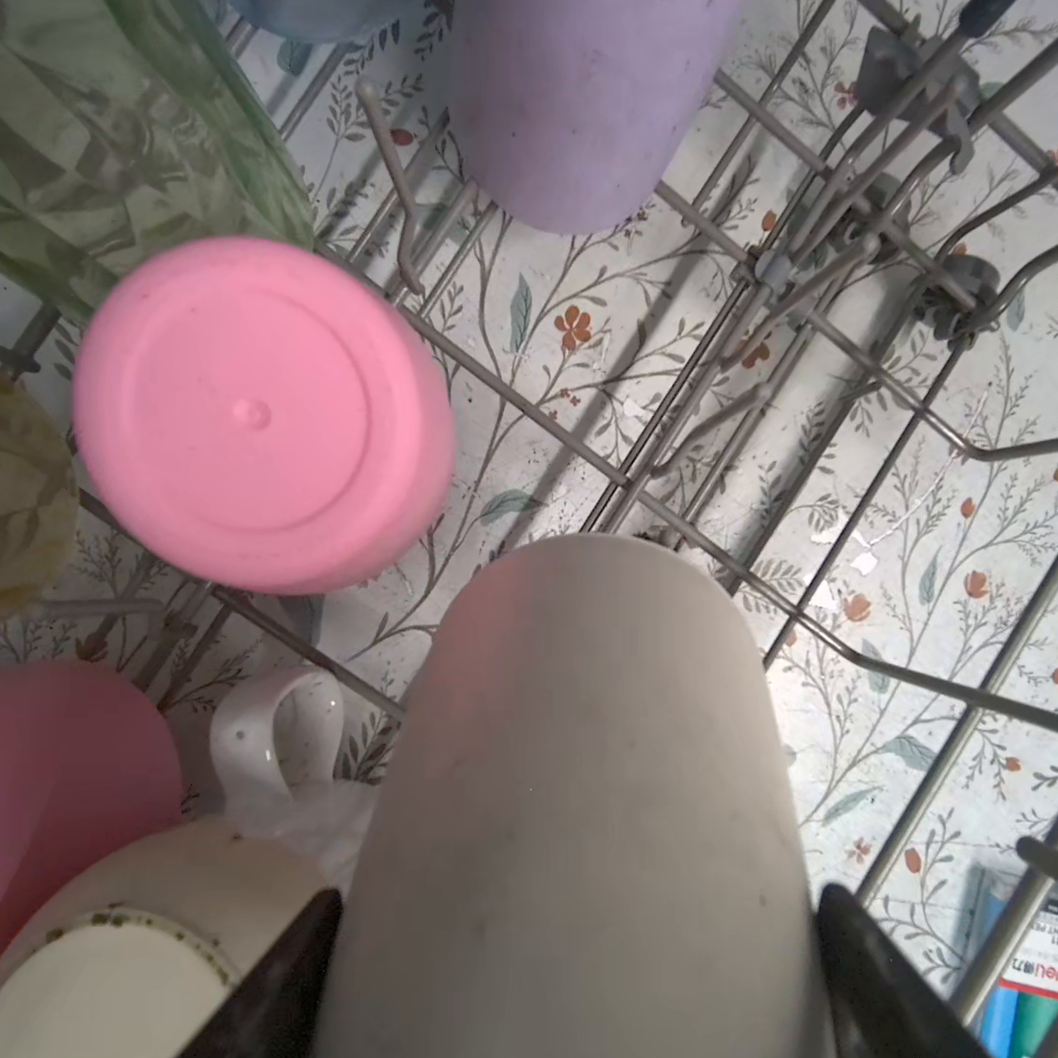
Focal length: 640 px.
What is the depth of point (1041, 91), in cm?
28.4
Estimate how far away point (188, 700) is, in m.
0.25
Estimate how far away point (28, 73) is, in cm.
9.9
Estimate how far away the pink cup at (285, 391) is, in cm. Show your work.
Actual size: about 5.8 cm
Endpoints: (151, 549), (370, 292)
Size in the image = sqrt((370 - 151)^2 + (549 - 292)^2) = 338 px
Depth = focal length * actual size / size in the image = 640 * 5.8 / 338 = 11.0 cm
